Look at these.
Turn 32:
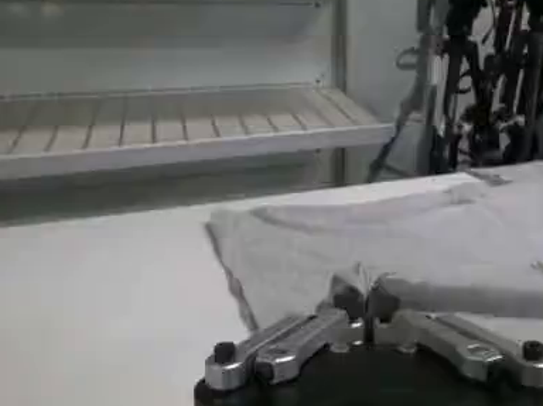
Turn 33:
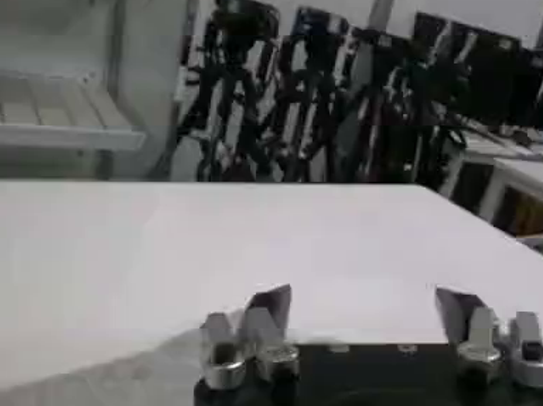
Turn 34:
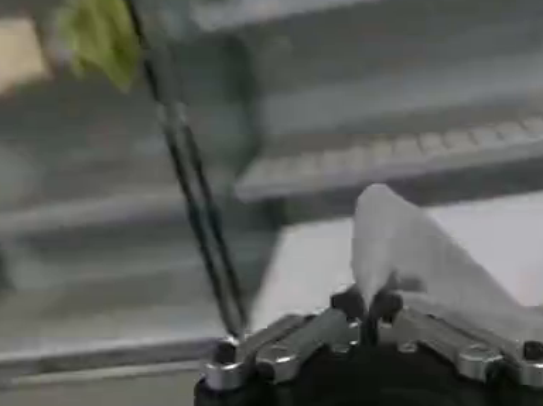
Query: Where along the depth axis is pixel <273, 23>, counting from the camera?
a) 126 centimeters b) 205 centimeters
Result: a) 126 centimeters
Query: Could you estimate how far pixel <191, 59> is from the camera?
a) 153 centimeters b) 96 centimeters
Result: b) 96 centimeters
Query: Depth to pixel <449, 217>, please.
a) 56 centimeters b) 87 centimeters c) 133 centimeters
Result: a) 56 centimeters
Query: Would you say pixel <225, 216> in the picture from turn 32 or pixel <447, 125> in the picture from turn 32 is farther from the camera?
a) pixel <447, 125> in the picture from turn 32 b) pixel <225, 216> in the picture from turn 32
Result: a) pixel <447, 125> in the picture from turn 32
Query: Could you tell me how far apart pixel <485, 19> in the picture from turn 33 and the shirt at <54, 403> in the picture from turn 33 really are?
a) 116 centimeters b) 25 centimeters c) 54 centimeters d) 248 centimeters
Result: d) 248 centimeters
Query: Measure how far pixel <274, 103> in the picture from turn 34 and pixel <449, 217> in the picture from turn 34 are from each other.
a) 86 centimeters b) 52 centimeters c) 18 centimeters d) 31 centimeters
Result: a) 86 centimeters
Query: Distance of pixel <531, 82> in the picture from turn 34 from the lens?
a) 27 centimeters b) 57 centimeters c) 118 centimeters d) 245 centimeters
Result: c) 118 centimeters
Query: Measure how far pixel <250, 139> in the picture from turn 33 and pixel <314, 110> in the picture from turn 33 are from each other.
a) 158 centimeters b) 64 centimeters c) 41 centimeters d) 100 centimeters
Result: c) 41 centimeters
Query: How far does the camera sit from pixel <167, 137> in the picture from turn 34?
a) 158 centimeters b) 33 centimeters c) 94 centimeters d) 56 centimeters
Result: c) 94 centimeters
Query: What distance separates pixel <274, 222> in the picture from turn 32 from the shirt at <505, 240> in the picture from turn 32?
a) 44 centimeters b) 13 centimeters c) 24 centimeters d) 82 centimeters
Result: c) 24 centimeters
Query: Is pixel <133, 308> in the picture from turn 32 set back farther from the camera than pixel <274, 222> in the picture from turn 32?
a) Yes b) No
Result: b) No
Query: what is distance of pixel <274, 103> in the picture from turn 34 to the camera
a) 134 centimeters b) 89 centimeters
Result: a) 134 centimeters
